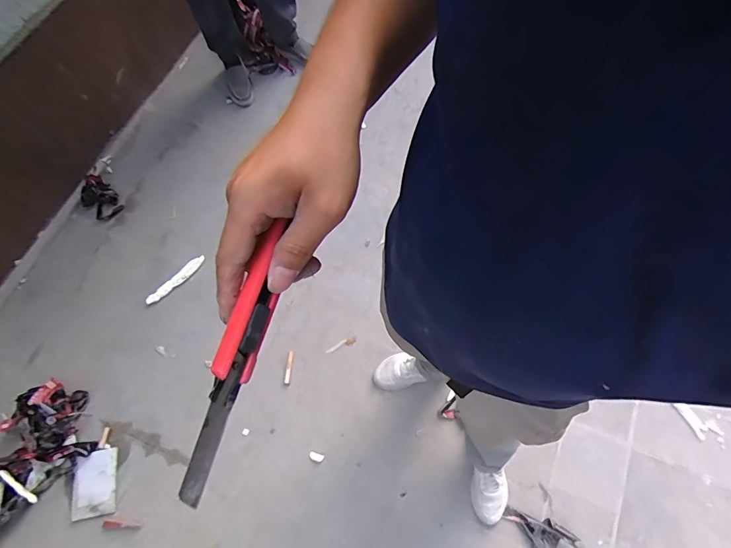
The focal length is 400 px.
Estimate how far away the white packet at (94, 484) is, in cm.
126.2
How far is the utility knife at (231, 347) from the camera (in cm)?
26.3
